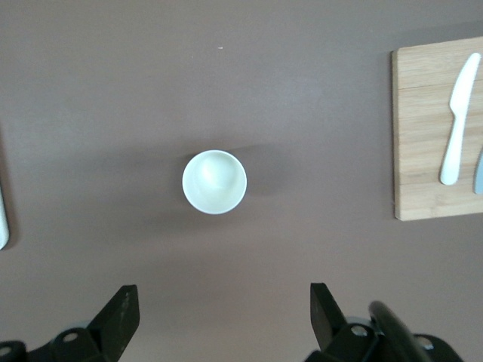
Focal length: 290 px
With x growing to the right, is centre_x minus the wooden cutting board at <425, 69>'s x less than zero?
yes
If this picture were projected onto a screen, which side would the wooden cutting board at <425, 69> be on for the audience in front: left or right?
right
